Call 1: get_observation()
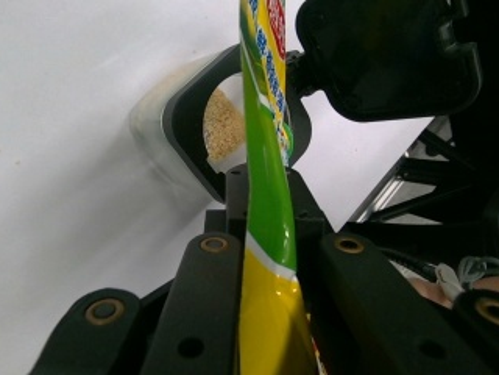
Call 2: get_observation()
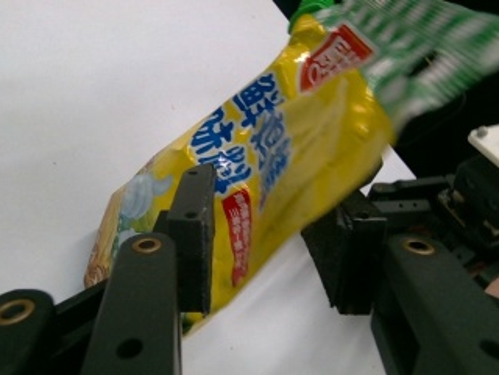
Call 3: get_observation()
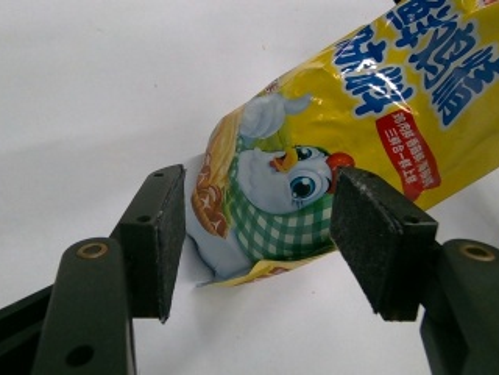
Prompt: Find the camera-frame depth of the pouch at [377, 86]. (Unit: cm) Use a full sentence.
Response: In this image, the depth of the pouch at [377, 86] is roughly 13.2 cm.

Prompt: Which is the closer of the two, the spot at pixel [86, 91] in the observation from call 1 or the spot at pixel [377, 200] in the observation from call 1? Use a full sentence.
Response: In the depth comparison of the spot at pixel [86, 91] in the observation from call 1 and the spot at pixel [377, 200] in the observation from call 1, the closer one is the spot at pixel [86, 91] in the observation from call 1.

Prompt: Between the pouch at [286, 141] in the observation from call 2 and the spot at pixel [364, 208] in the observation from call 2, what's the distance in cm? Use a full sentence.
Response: The straight-line distance between the pouch at [286, 141] in the observation from call 2 and the spot at pixel [364, 208] in the observation from call 2 is 3.3 cm.

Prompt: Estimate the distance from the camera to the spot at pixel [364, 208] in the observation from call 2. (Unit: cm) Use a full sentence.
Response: Looking through the camera, the spot at pixel [364, 208] in the observation from call 2 is about 8.4 cm away.

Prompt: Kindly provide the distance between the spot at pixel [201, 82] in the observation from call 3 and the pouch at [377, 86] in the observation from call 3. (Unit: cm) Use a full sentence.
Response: The pouch at [377, 86] in the observation from call 3 lies at a distance from the spot at pixel [201, 82] in the observation from call 3 of about 14.2 cm.

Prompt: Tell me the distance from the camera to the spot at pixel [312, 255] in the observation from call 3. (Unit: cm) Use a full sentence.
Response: Seen from the camera, the spot at pixel [312, 255] in the observation from call 3 lies at a depth of 13.7 cm.

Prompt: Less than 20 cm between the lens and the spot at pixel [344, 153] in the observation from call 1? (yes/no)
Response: No

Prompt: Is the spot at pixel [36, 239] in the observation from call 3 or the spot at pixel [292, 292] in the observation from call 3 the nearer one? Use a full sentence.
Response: Of the spot at pixel [36, 239] in the observation from call 3 and the spot at pixel [292, 292] in the observation from call 3, the lower depth value goes to the spot at pixel [36, 239] in the observation from call 3.

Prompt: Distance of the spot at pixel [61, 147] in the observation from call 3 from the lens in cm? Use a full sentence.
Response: The distance from the camera to the spot at pixel [61, 147] in the observation from call 3 is 16.5 cm.

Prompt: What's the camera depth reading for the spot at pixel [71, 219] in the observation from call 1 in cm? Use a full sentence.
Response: Measured from the camera, the spot at pixel [71, 219] in the observation from call 1 is 21.2 cm away.

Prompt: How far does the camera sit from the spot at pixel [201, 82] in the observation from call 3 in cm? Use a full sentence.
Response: From where the picture was taken, the spot at pixel [201, 82] in the observation from call 3 is about 24.0 cm away.

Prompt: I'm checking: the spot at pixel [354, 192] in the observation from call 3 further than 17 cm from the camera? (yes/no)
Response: No

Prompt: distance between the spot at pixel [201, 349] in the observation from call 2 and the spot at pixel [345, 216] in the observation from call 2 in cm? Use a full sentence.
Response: The Euclidean distance from the spot at pixel [201, 349] in the observation from call 2 to the spot at pixel [345, 216] in the observation from call 2 measures 17.2 cm.

